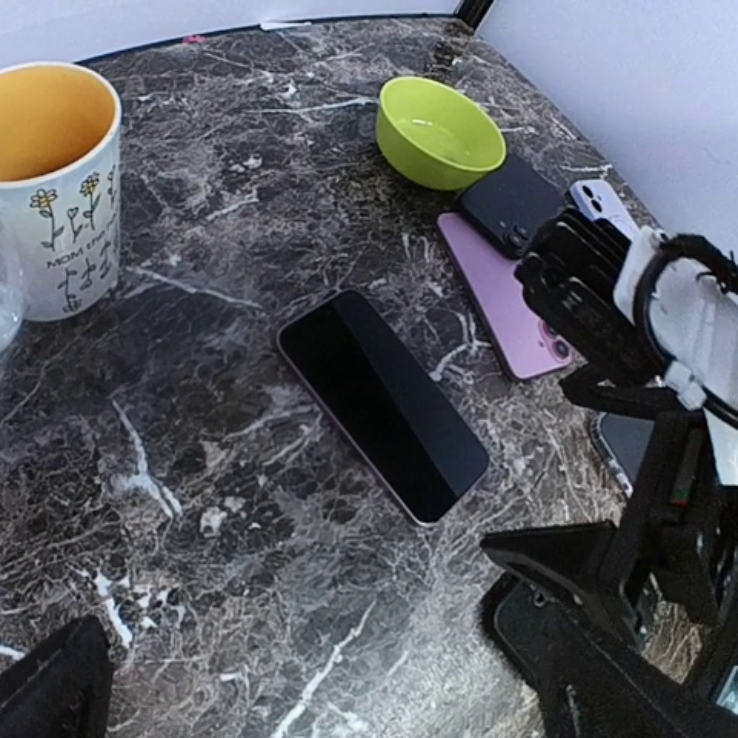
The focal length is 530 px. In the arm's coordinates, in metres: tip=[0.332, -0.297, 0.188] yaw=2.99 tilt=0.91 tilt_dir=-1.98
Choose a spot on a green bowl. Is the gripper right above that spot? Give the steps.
Green bowl: pixel (437, 137)
Where the gripper would land: (217, 625)
Gap right in the picture ≈ 0.159 m
Gap up in the picture ≈ 0.380 m
Picture right, in the arm's axes = (cos(yaw), sin(yaw)) = (cos(2.99), sin(2.99)) = (-0.989, 0.151)
Picture up, in the arm's axes = (-sin(yaw), cos(yaw)) = (-0.151, -0.989)
Move = gap right × picture right + gap up × picture up = 0.159 × (-0.989, 0.151) + 0.380 × (-0.151, -0.989) = (-0.215, -0.352) m
New position = tip + move = (0.332, -0.297) + (-0.215, -0.352) = (0.117, -0.649) m
Distance to move = √((-0.215)² + (-0.352)²) = 0.412 m
Lined up (within 0.02 m)? 0.412 ≥ 0.02, so no
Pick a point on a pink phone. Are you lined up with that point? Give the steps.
Pink phone: pixel (532, 349)
Where the gripper would land: (217, 625)
Gap right in the picture ≈ 0.216 m
Gap up in the picture ≈ 0.183 m
Picture right, in the arm's axes = (cos(yaw), sin(yaw)) = (cos(2.99), sin(2.99)) = (-0.989, 0.151)
Picture up, in the arm's axes = (-sin(yaw), cos(yaw)) = (-0.151, -0.989)
Move = gap right × picture right + gap up × picture up = 0.216 × (-0.989, 0.151) + 0.183 × (-0.151, -0.989) = (-0.241, -0.148) m
New position = tip + move = (0.332, -0.297) + (-0.241, -0.148) = (0.091, -0.445) m
Distance to move = √((-0.241)² + (-0.148)²) = 0.283 m
Lined up (within 0.02 m)? 0.283 ≥ 0.02, so no
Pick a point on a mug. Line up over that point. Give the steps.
Mug: pixel (26, 142)
Where the gripper would land: (217, 625)
Gap right in the picture ≈ -0.132 m
Gap up in the picture ≈ 0.221 m
Picture right, in the arm's axes = (cos(yaw), sin(yaw)) = (cos(2.99), sin(2.99)) = (-0.989, 0.151)
Picture up, in the arm's axes = (-sin(yaw), cos(yaw)) = (-0.151, -0.989)
Move = gap right × picture right + gap up × picture up = -0.132 × (-0.989, 0.151) + 0.221 × (-0.151, -0.989) = (0.097, -0.239) m
New position = tip + move = (0.332, -0.297) + (0.097, -0.239) = (0.429, -0.536) m
Distance to move = √(0.097² + (-0.239)²) = 0.258 m
Lined up already (within 0.02 m)? 0.258 ≥ 0.02, so no
